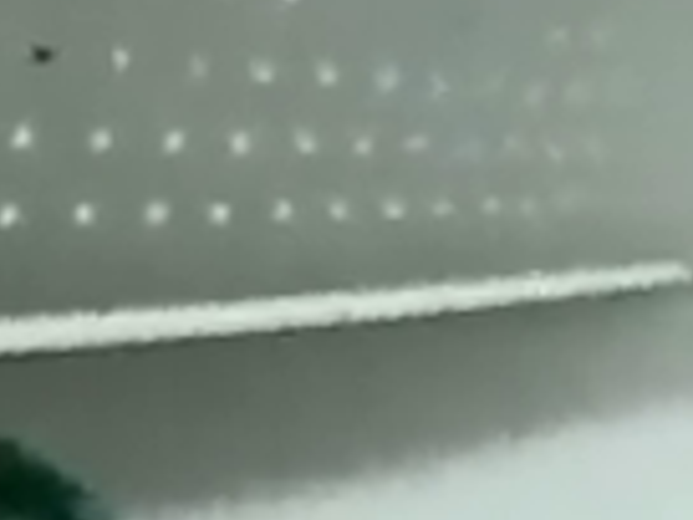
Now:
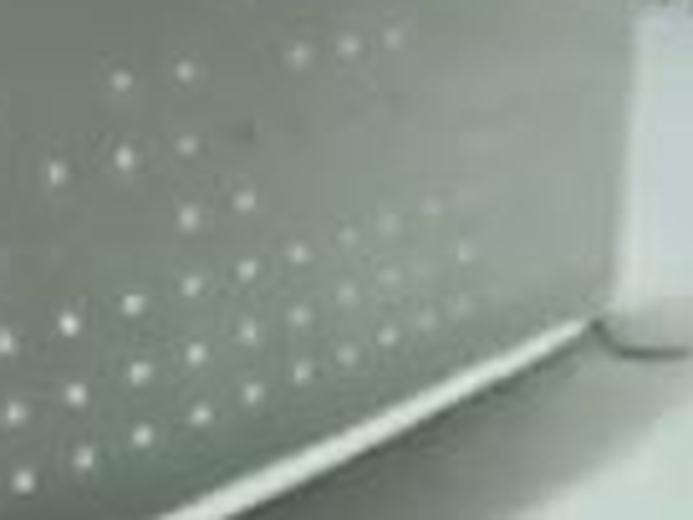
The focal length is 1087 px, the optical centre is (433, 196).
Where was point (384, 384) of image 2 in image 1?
[481, 251]
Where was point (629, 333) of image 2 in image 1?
out of view
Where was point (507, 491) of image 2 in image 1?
[568, 398]
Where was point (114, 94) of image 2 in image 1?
out of view
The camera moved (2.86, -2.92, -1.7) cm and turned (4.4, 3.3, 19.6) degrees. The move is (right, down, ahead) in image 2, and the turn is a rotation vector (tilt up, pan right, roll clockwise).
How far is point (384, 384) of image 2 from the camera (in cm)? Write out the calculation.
In image 1: (481, 251)
Lens distortion: small
Corrected for the turn = (481, 251) rotated by (-4.4, -3.3, -19.6) degrees = (450, 325)
Shift in x = 450 − 384 = 66 px
Pixels from centre = 450 − 433 = 17 px
Depth = (focal length × move right − pixels from centre × move ahead) / shift = (1087 × 2.86 − 17 × (-1.7)) / 66 = (3108.82 − (-28.9)) / 66 = 3137.72 / 66 = 47.5 cm
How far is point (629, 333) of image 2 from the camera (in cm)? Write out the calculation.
In image 1: out of view, so can't triangulate
Estimated depth ≈ 59.4 cm
